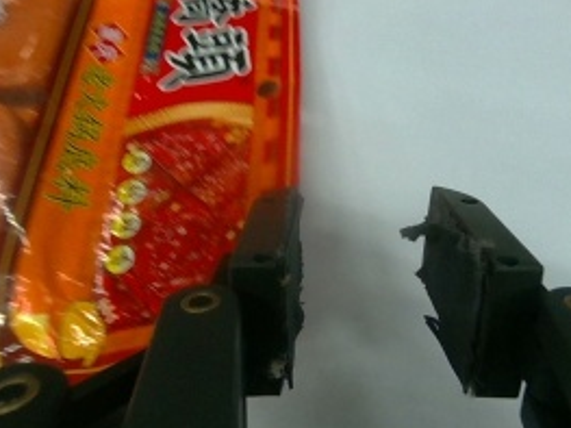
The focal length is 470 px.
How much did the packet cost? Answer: The photo can't tell us what the packet cost.
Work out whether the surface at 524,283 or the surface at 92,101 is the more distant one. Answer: The surface at 92,101
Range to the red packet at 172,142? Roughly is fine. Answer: 16 centimeters
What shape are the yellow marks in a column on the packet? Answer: Round
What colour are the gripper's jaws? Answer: The gripper's jaws are black.
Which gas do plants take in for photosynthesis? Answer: Carbon dioxide
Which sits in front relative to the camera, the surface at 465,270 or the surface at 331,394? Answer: The surface at 465,270
